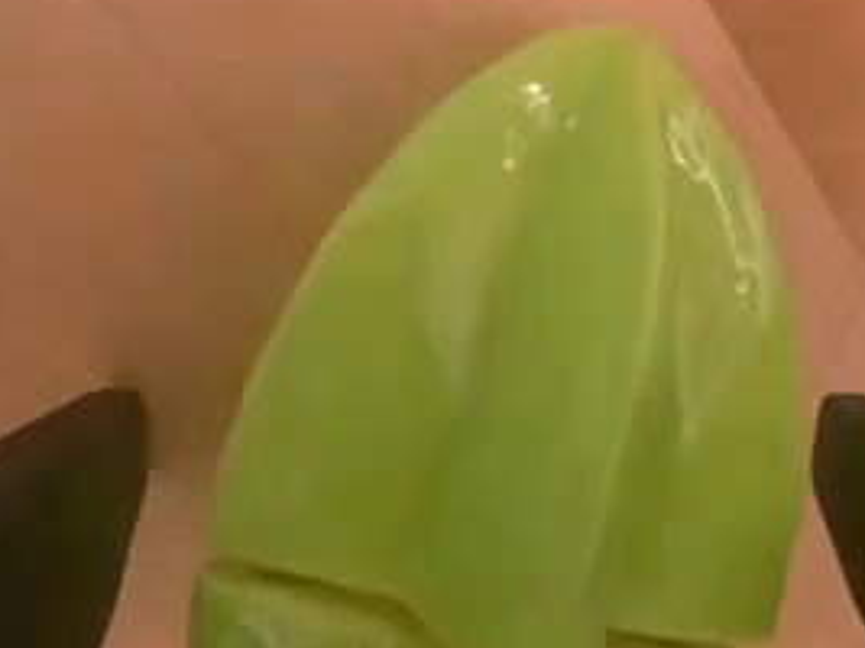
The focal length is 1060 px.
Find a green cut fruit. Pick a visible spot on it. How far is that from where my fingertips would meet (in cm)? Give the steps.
Where the fingertips would meet: at (497, 448), depth ≈ 10.9 cm
Green cut fruit: at (510, 484), depth ≈ 8.1 cm
Forward = object depth − fingertip depth = 8.1 − 10.9 = -2.8 cm
Right of the fingertips ≈ -0.2 cm
Down from the fingertips ≈ -0.2 cm
Straight-line distance = √(forward² + right² + down²) = √((-2.8)² + (-0.2)² + (-0.2)²) = 2.8 cm
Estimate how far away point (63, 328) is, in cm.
10.7
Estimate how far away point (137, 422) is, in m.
0.103
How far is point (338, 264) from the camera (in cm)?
8.5
